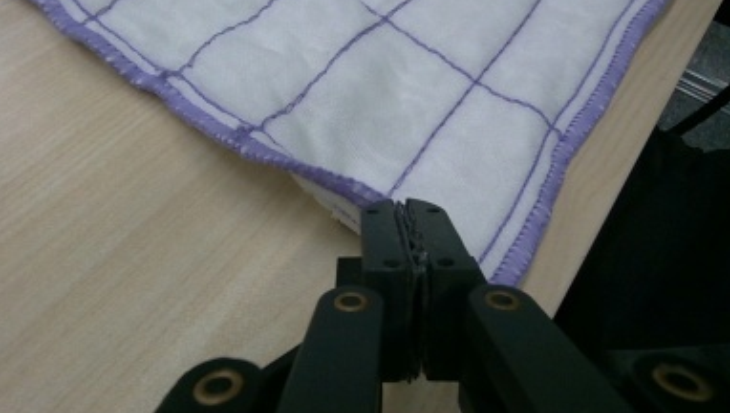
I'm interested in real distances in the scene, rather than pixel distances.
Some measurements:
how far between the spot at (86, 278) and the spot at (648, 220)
Roughly 26.5 centimetres.
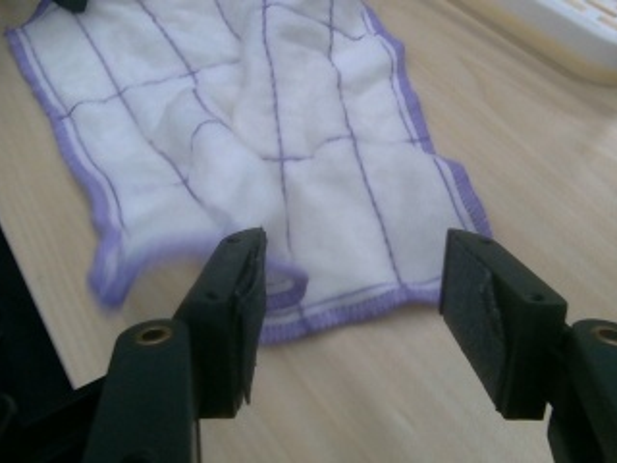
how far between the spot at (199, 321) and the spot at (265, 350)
Roughly 10.4 centimetres.
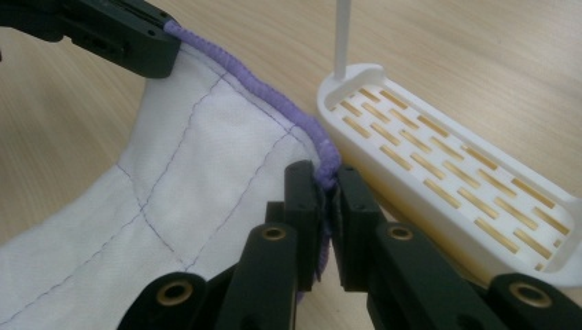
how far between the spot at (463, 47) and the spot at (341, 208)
Roughly 23.7 centimetres.
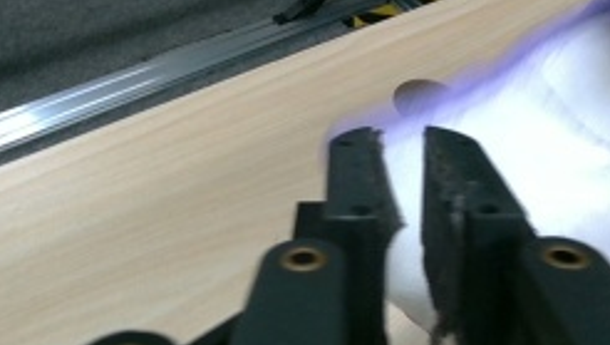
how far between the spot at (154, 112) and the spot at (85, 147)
Roughly 4.3 centimetres.
